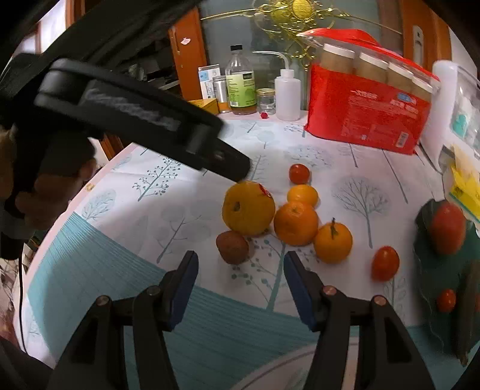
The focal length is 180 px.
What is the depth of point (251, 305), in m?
0.145
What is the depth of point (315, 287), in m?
0.076
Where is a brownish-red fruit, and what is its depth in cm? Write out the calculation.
Location: (232, 247)
Opposite edges: (227, 231), (241, 263)
Apparent size = √((241 - 227)² + (263 - 231)²) = 35 px
True size ≈ 3.3 cm
Depth = focal length · true size / apparent size = 180 · 3.3 / 35 = 17.0 cm
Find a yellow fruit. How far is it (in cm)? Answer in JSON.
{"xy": [249, 208], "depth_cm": 16.6}
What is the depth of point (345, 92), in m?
0.228
